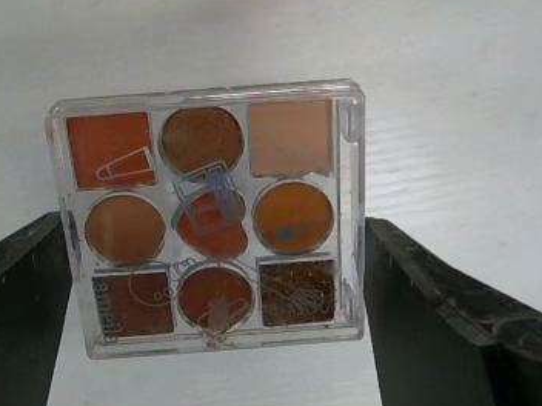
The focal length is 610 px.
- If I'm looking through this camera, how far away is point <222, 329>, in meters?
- about 0.155 meters
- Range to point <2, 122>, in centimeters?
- about 19.8 centimeters
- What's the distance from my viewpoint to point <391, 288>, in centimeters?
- about 12.2 centimeters
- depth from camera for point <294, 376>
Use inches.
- about 9.5 inches
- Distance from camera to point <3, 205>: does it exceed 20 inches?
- no
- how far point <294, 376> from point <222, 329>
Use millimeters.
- about 97 millimeters
